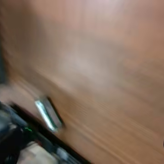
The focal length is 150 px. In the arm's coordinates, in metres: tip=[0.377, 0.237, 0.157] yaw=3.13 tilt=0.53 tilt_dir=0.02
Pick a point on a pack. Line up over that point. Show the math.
Pack: pixel (48, 113)
Where the gripper would land: (149, 63)
Offset right in the image ≈ -0.230 m
Offset up in the image ≈ -0.177 m
Image right, in the arm's axes = (cos(yaw), sin(yaw)) = (cos(3.13), sin(3.13)) = (-1.000, 0.012)
Image up, in the arm's axes = (-sin(yaw), cos(yaw)) = (-0.012, -1.000)
Move = offset right × image right + offset up × image up = -0.230 × (-1.000, 0.012) + (-0.177) × (-0.012, -1.000) = (0.232, 0.174) m
New position = tip + move = (0.377, 0.237) + (0.232, 0.174) = (0.609, 0.411) m
Length of the move = √(0.232² + 0.174²) = 0.290 m
Already lined up (within 0.02 m)? 0.290 ≥ 0.02, so no
